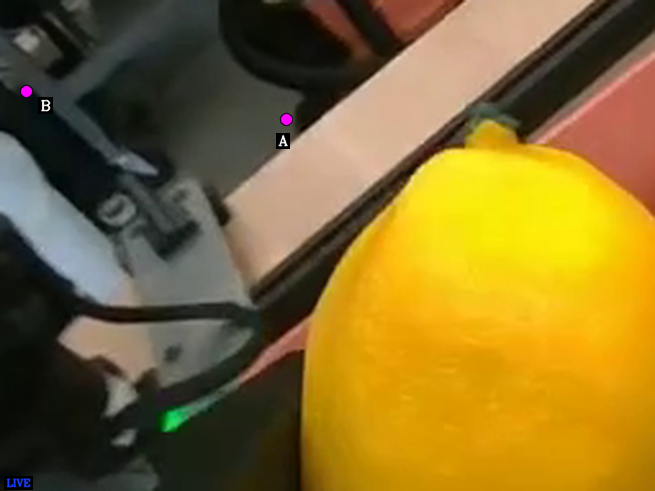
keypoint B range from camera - 2.443 m
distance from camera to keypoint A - 2.168 m
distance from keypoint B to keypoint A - 0.790 m
